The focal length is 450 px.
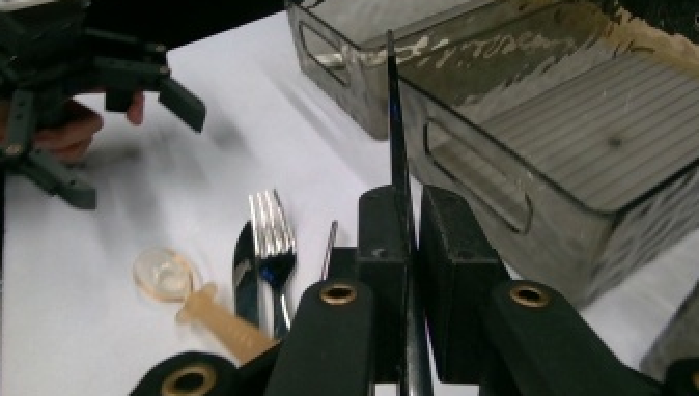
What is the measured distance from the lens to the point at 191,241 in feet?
0.986

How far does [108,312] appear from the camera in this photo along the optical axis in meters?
0.271

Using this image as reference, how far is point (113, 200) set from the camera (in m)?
0.344

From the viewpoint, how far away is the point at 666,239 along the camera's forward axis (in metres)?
0.227

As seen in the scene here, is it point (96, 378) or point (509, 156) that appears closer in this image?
point (509, 156)

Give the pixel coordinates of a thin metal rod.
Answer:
(393,117)

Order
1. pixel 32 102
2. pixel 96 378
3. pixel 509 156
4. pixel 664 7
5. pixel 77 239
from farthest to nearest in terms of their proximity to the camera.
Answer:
pixel 664 7 → pixel 77 239 → pixel 32 102 → pixel 96 378 → pixel 509 156

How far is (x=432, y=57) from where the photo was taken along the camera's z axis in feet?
0.915

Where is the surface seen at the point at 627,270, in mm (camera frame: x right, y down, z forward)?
(141, 37, 224)

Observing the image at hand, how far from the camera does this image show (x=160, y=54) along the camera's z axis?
334mm

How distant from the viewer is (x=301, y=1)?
403 millimetres

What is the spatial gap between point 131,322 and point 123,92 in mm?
157

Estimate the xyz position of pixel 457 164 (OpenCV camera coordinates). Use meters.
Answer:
(0.060, -0.019, 0.249)

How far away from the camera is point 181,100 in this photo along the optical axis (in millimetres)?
320

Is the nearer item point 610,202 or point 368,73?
point 610,202

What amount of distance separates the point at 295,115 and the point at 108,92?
0.462 ft

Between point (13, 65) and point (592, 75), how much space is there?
1.349ft

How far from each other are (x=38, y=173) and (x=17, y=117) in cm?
3.8
